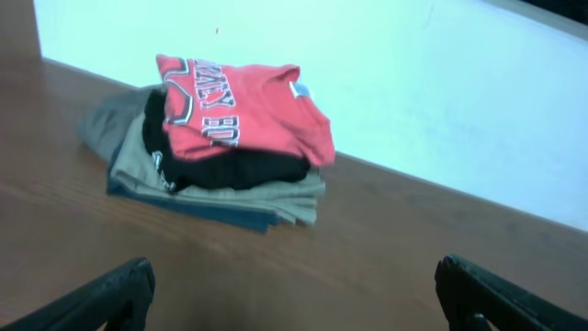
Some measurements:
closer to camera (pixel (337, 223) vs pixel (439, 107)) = pixel (337, 223)
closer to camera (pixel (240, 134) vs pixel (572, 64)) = pixel (240, 134)
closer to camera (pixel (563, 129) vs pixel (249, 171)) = pixel (249, 171)
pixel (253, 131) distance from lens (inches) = 15.1
